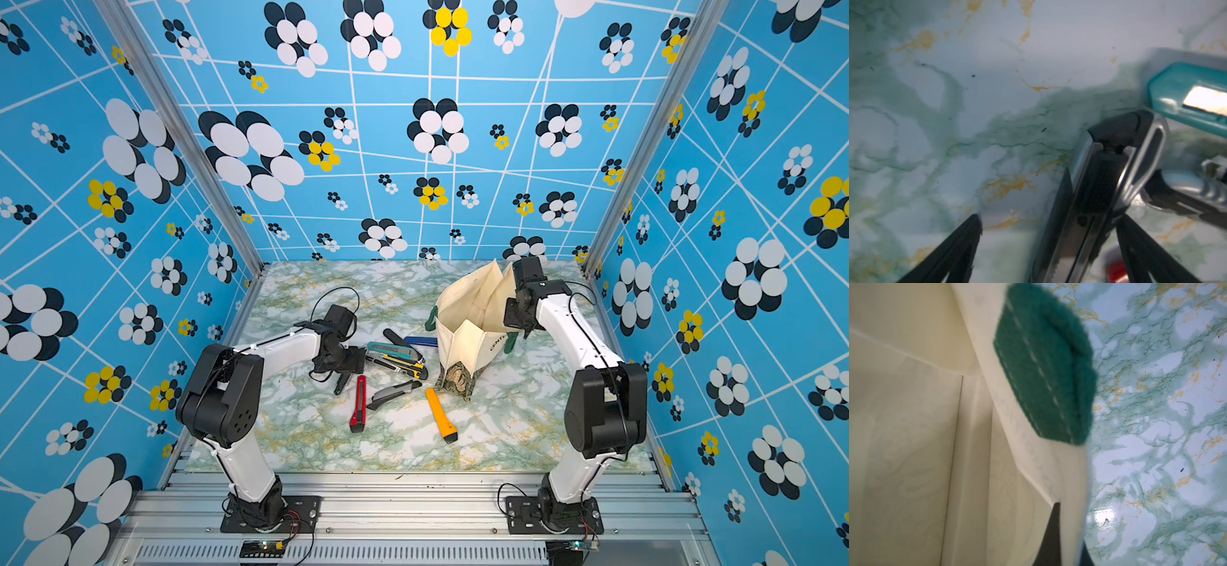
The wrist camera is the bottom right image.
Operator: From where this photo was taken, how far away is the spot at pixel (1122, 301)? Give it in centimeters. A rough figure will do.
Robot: 21 centimeters
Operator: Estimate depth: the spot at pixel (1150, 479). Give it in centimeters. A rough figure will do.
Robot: 22 centimeters
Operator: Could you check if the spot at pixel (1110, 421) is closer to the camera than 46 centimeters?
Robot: yes
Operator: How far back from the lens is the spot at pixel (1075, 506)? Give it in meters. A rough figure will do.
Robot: 0.08 meters
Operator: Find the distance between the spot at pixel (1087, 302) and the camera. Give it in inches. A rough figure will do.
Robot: 9 inches
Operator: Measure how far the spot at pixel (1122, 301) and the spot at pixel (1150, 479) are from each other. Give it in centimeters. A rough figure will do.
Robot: 25 centimeters
